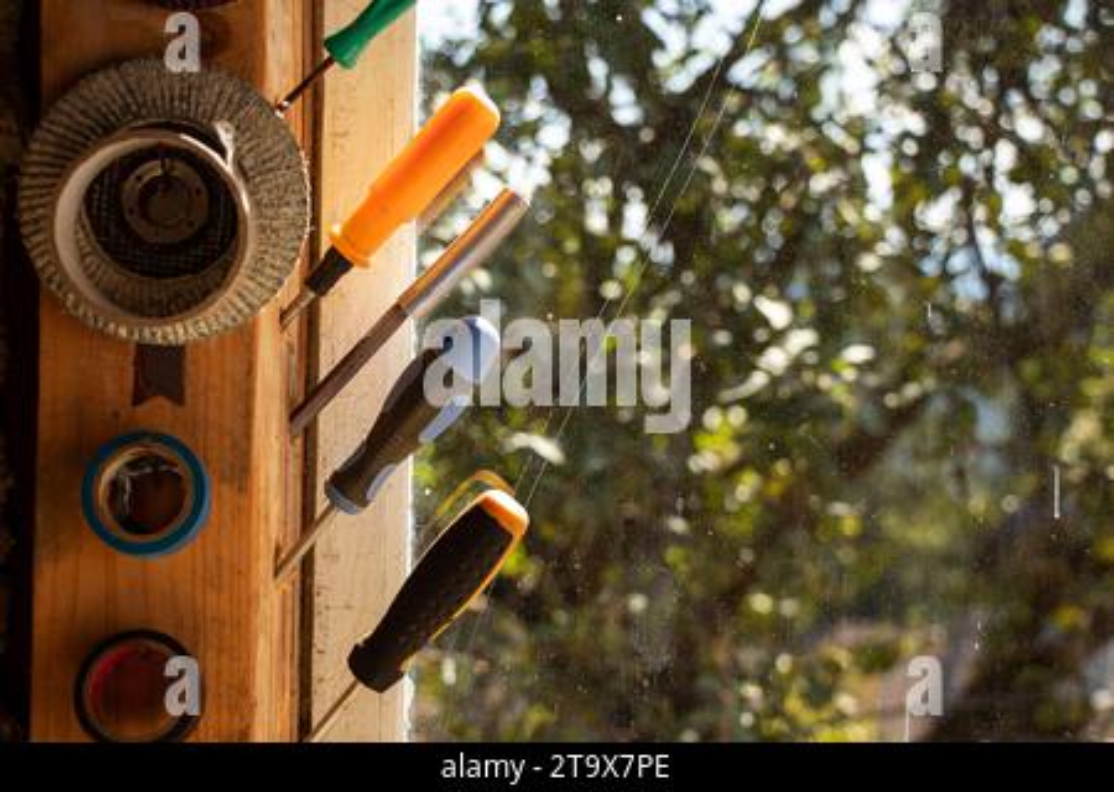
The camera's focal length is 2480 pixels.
object width the roll of blue tape @ (147, 493) (m): 0.07
width across the yellow handled screwdriver @ (434, 595) (m): 0.03
camera-to-orange handled screwdriver @ (404, 189) distance (m): 1.34
the orange handled screwdriver @ (404, 189) measured width (m): 0.03
breadth of the screwdriver @ (404, 426) (m): 0.03
